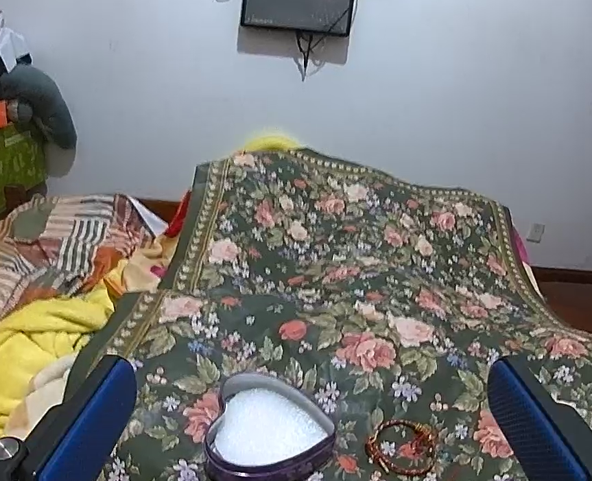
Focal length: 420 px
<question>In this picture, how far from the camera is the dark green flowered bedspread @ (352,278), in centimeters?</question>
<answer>59.8 cm</answer>
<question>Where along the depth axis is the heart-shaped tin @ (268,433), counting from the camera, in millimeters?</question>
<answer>296 mm</answer>
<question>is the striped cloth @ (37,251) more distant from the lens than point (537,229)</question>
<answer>No</answer>
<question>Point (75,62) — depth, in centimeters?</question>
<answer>143.7 cm</answer>
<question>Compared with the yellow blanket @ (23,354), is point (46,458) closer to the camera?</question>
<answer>Yes</answer>
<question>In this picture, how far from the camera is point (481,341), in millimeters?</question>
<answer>424 mm</answer>
